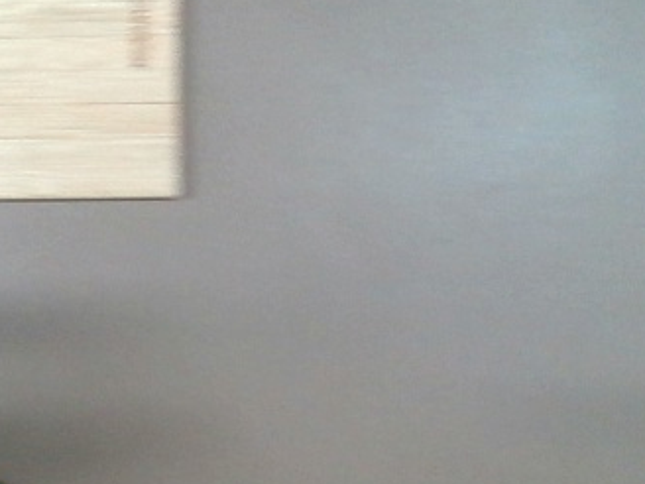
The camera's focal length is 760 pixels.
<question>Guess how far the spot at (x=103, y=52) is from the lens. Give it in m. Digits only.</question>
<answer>0.496</answer>
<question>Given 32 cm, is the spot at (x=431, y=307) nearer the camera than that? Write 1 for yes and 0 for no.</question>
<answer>0</answer>
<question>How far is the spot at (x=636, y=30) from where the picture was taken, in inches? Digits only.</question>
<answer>21.4</answer>
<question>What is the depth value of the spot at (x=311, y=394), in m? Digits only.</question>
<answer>0.539</answer>
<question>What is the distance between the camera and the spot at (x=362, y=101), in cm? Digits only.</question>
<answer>53.1</answer>
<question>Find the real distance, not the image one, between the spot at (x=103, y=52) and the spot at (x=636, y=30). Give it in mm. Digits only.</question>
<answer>351</answer>
